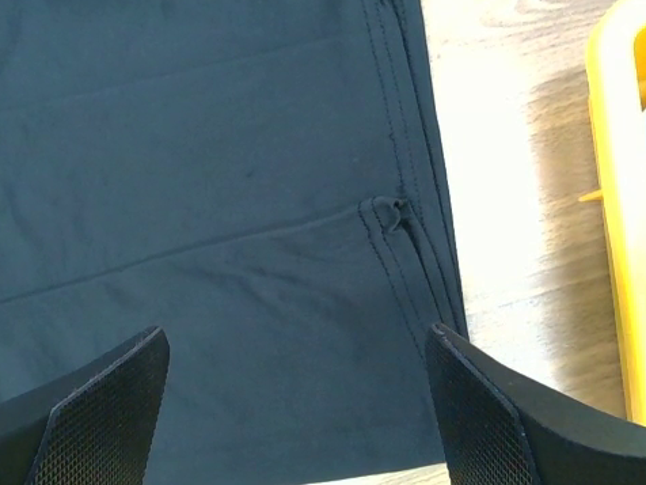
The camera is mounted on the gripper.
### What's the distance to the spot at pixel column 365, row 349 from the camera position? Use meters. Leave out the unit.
0.251

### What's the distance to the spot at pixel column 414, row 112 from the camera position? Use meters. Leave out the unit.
0.249

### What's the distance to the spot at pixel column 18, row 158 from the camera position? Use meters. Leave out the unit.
0.288

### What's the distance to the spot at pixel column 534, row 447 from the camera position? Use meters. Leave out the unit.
0.075

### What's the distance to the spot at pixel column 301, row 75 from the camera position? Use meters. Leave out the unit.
0.260

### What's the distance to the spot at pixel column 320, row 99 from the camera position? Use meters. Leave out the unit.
0.258

